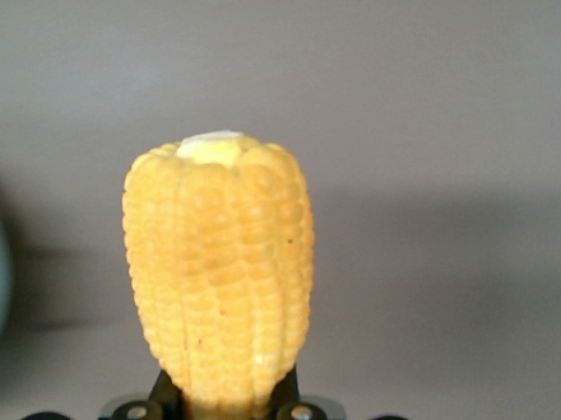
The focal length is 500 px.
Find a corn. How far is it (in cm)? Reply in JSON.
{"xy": [217, 222], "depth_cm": 11.0}
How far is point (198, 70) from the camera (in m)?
0.397
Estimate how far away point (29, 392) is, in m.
0.451
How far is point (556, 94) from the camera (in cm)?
37.4
